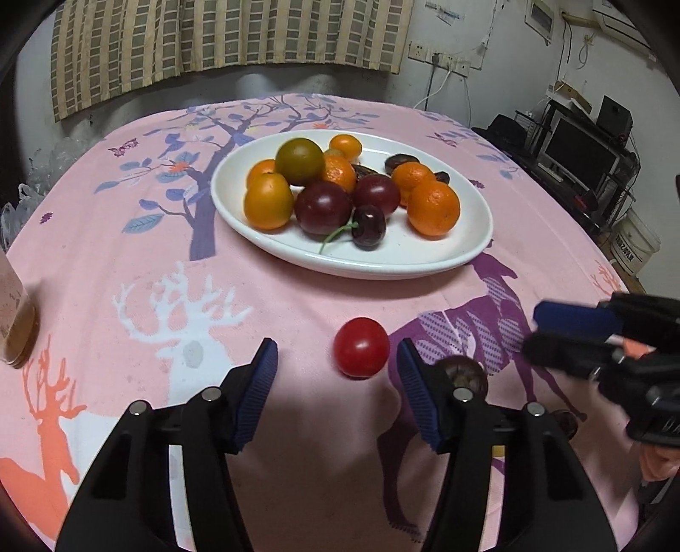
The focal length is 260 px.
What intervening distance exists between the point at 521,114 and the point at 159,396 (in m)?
1.644

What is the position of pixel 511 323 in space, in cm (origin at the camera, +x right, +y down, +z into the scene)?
(13.4, 3.4, 16.7)

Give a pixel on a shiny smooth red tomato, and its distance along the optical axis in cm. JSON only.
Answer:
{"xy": [361, 347], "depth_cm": 12.3}

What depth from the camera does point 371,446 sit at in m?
0.110

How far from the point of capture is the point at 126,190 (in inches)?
8.62

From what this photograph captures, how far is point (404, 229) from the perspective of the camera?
0.696 ft

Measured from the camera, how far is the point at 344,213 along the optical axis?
175 millimetres

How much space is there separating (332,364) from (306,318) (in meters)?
0.032

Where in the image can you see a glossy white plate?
[446, 254]

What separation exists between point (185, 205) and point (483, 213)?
279mm

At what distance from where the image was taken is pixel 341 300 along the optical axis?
0.539ft

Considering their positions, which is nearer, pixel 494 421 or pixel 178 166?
pixel 494 421

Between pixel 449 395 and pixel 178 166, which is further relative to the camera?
pixel 178 166

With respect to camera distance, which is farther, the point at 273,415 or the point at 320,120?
the point at 320,120

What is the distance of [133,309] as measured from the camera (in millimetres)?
136

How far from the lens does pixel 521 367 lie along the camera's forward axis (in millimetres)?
144

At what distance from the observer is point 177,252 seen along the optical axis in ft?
0.569

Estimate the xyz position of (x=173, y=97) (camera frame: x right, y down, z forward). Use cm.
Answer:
(-62.3, -69.6, 66.5)

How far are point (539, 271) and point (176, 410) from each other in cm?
30.5
